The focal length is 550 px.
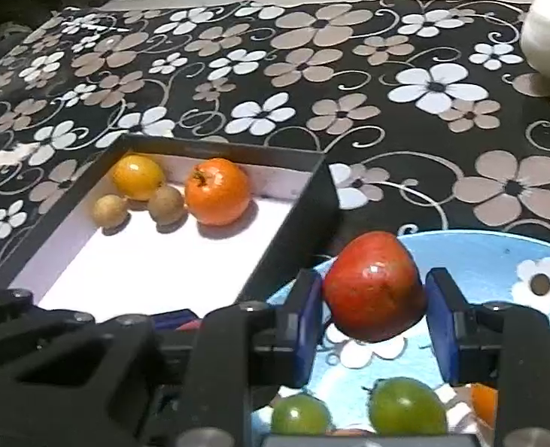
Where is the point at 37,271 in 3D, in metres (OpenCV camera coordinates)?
(-0.163, 0.036, 0.360)

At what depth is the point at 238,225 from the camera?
36.1cm

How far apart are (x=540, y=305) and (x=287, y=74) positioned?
1.069 feet

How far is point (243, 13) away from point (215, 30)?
0.143 ft

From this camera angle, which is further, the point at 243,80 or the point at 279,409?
the point at 243,80

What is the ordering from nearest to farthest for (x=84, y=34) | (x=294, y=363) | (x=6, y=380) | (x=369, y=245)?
(x=6, y=380) → (x=294, y=363) → (x=369, y=245) → (x=84, y=34)

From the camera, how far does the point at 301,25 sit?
56.0 centimetres

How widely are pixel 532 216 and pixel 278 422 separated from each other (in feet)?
0.610

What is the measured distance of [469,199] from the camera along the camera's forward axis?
12.79 inches

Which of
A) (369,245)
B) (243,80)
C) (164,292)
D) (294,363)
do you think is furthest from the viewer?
(243,80)

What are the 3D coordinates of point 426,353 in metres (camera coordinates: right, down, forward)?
(0.070, 0.063, 0.255)

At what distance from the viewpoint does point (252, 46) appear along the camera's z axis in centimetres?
55.6

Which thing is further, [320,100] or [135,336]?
[320,100]

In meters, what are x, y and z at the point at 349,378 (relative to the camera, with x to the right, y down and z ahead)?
(0.033, 0.074, 0.258)

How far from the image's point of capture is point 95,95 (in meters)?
0.573

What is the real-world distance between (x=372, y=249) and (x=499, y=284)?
142mm

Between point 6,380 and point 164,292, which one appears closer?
point 6,380

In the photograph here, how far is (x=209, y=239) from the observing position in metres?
0.359

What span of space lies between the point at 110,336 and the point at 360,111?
358mm

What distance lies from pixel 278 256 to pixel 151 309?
0.310ft

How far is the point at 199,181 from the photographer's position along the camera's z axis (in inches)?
13.57

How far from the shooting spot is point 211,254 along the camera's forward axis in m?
0.348

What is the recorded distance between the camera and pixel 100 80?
59.9 centimetres
